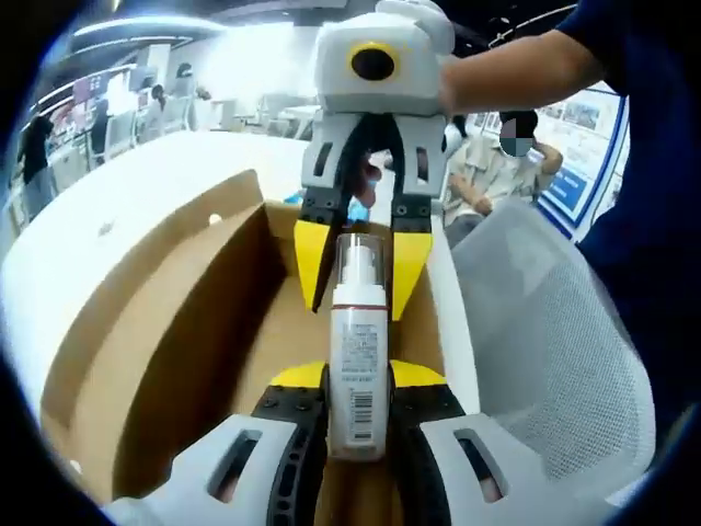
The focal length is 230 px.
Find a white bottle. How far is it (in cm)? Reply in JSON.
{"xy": [358, 315], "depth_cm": 10.2}
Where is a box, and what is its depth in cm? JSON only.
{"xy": [176, 345], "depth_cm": 9.7}
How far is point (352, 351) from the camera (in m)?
0.093
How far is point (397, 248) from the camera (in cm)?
11.5
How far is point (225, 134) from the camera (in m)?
0.719
